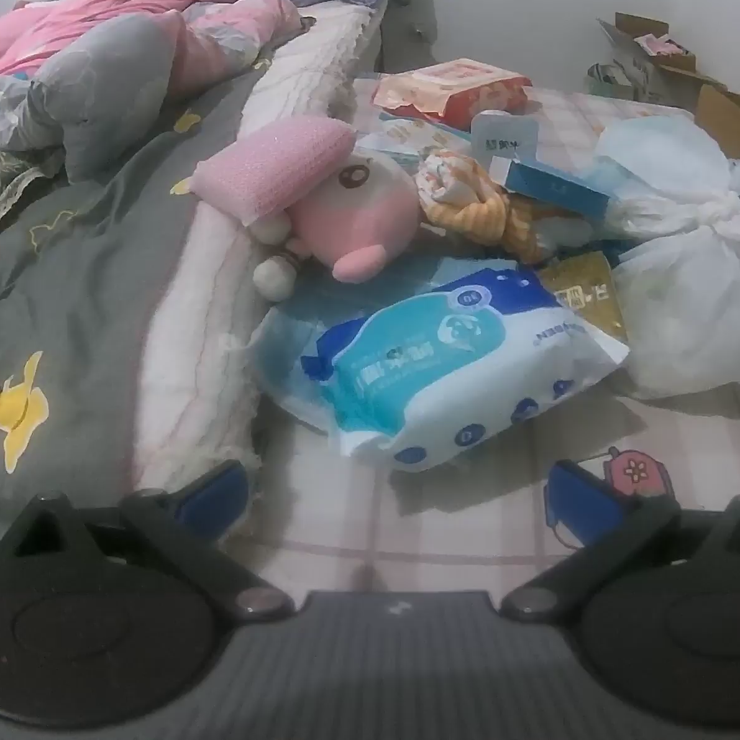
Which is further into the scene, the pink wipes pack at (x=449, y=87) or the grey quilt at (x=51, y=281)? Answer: It would be the pink wipes pack.
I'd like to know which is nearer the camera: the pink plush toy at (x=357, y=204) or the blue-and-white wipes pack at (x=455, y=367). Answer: The closer one is the blue-and-white wipes pack.
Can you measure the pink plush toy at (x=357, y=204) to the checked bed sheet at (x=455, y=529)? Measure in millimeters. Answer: Around 191 millimeters.
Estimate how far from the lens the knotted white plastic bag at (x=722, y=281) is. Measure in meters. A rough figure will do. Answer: About 0.21 meters from the camera.
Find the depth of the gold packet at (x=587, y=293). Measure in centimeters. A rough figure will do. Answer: That's 26 centimeters.
